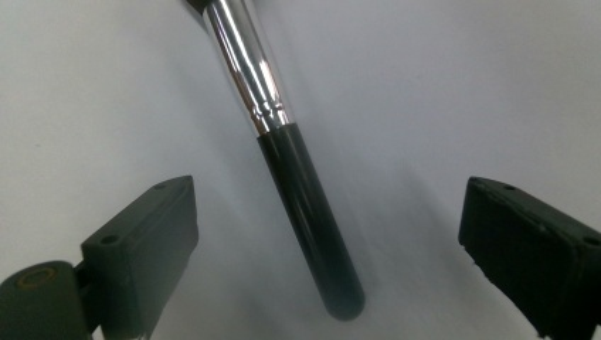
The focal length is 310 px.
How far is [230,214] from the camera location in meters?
0.135

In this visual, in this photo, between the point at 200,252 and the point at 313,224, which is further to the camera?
the point at 200,252

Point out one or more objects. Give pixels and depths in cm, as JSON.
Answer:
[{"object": "brush", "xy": [305, 191], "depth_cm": 11.5}]

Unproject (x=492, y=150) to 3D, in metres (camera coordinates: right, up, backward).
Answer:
(0.078, 0.008, -0.124)

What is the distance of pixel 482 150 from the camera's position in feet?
0.408

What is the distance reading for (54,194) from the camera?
0.140 meters

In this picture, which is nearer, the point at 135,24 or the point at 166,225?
the point at 166,225

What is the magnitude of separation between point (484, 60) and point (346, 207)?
0.081 metres

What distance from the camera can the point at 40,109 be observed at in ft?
0.452

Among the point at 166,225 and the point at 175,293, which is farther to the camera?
the point at 175,293

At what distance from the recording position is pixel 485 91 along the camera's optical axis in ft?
0.402

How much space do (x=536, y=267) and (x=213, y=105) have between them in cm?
12.0

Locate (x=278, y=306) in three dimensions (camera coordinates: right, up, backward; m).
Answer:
(-0.009, -0.061, -0.136)

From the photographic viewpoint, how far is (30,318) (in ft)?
0.155

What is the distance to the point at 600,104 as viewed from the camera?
0.393 ft

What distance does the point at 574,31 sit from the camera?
11.9 centimetres

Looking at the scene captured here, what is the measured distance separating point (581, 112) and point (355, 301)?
0.116 metres

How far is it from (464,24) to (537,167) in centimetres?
6.5
